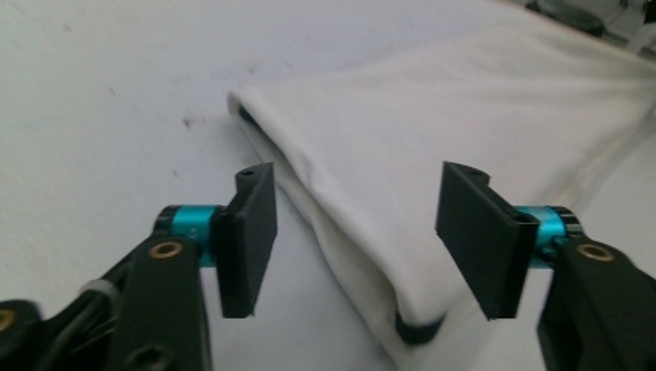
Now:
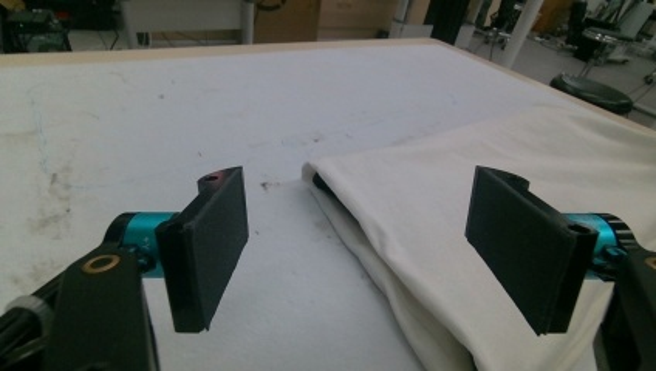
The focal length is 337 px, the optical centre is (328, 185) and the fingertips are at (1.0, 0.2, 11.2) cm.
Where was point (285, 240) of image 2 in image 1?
[207, 179]
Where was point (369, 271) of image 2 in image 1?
[295, 204]
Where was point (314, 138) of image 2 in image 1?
[249, 68]
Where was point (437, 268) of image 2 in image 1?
[369, 197]
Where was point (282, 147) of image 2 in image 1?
[210, 80]
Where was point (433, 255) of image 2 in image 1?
[367, 184]
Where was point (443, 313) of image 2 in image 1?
[368, 242]
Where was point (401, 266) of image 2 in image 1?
[328, 198]
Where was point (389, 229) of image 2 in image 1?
[318, 160]
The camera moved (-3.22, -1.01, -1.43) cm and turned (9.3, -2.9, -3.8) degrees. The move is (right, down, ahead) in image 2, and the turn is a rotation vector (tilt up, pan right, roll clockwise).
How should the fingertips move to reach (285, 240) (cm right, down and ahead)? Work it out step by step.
In image 1: (207, 179)
Lens distortion: small
Corrected for the turn = (207, 179) rotated by (-9.3, 2.9, 3.8) degrees = (224, 226)
Disparity in x = 224 - 285 = -61 px
Pixels from centre = 224 - 328 = -104 px
Depth = (focal length * move right - pixels from centre * move ahead) / disparity = (337 * (-3.22) - (-104) * (-1.43)) / (-61) = (-1085.14 - 148.72) / (-61) = -1233.86 / (-61) = 20.2 cm
Right of the camera = (x - centre x) * depth / focal length = (285 - 328) * 20.2 / 337 = -2.6 cm
Down from the camera = (y - centre y) * depth / focal length = (240 - 185) * 20.2 / 337 = 3.3 cm
Offset = (right, down, depth) - fingertips = (-2.6, 3.3, 20.2) - (1.0, 0.2, 11.2) = (-3.6, 3.1, 9.0) cm
Between the fingers? no
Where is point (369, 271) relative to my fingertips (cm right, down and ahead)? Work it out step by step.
In image 1: (295, 204)
Lens distortion: small
Corrected for the turn = (295, 204) rotated by (-9.3, 2.9, 3.8) degrees = (309, 258)
Disparity in x = 309 - 369 = -60 px
Pixels from centre = 309 - 328 = -19 px
Depth = (focal length * move right - pixels from centre * move ahead) / disparity = (337 * (-3.22) - (-19) * (-1.43)) / (-60) = (-1085.14 - 27.17) / (-60) = -1112.31 / (-60) = 18.5 cm
Right of the camera = (x - centre x) * depth / focal length = (369 - 328) * 18.5 / 337 = 2.3 cm
Down from the camera = (y - centre y) * depth / focal length = (271 - 185) * 18.5 / 337 = 4.7 cm
Offset = (right, down, depth) - fingertips = (2.3, 4.7, 18.5) - (1.0, 0.2, 11.2) = (1.3, 4.5, 7.3) cm
Between the fingers? no
